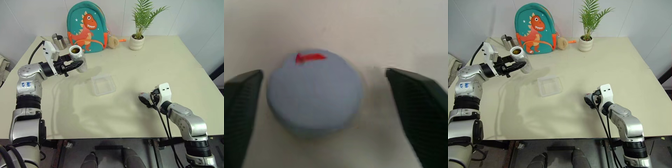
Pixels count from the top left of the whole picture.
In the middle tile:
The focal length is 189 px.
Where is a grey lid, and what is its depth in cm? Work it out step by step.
Location: (314, 91)
Edges: (283, 62), (348, 125)
Size in pixels = √((348 − 283)² + (125 − 62)²) = 91 px
True size ≈ 4.6 cm
Depth = focal length × true size / size in pixels = 189 × 4.6 / 91 = 9.6 cm
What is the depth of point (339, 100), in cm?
8.8
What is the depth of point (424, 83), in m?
0.07
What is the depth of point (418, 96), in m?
0.07
